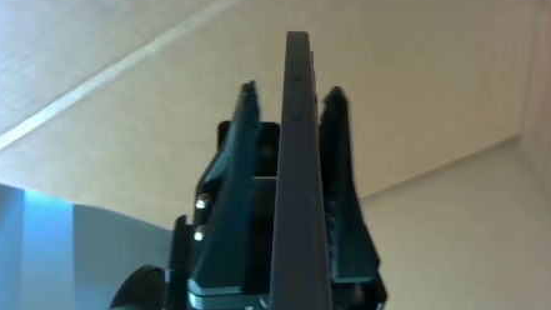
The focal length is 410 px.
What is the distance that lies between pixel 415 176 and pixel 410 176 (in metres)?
0.096

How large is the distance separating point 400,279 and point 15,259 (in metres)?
3.078

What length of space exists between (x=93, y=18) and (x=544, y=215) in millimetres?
947

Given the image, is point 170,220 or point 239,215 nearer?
point 239,215

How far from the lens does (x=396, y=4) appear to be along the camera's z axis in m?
0.473

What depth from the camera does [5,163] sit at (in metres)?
0.590

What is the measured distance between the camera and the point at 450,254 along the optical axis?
93.0 centimetres

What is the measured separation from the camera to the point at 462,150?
87.5cm

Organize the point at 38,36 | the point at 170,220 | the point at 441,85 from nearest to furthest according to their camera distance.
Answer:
the point at 38,36 < the point at 441,85 < the point at 170,220

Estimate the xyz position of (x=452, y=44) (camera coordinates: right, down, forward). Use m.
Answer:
(0.250, -0.156, 0.557)

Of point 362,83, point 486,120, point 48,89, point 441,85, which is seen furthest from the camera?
point 486,120

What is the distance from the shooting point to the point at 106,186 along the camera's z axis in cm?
69.9

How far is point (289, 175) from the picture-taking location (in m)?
0.097

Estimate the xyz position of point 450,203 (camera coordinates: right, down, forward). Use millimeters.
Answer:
(434, 119, 965)

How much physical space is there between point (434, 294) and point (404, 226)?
0.577 feet

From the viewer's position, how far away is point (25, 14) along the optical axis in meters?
0.405

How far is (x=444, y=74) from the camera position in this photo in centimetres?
61.5

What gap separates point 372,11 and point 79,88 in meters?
0.355

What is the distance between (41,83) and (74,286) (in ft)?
9.026

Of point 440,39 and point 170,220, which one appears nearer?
point 440,39

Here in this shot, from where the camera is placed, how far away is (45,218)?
316.1 centimetres

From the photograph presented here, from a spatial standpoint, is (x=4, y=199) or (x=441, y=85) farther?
(x=4, y=199)

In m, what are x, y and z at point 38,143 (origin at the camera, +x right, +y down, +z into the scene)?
(-0.314, -0.015, 0.568)
